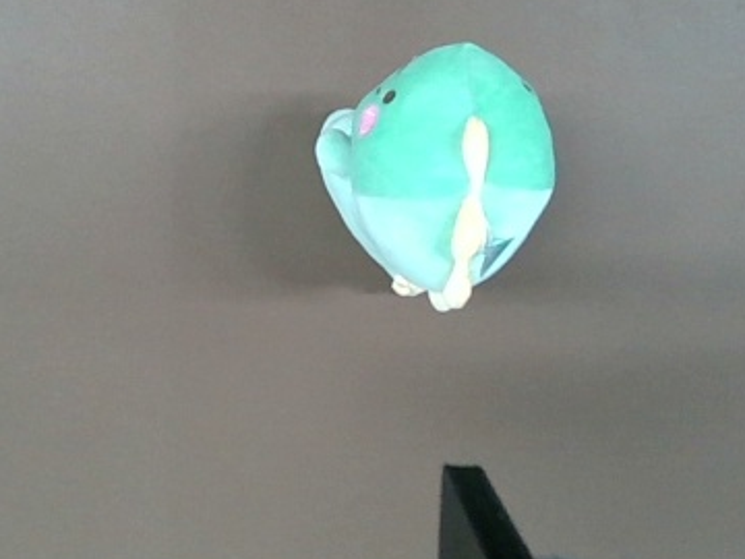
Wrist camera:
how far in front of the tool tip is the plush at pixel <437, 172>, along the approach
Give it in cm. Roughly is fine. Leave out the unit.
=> 23
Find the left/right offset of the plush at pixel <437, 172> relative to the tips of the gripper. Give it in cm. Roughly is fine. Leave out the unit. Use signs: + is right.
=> +10
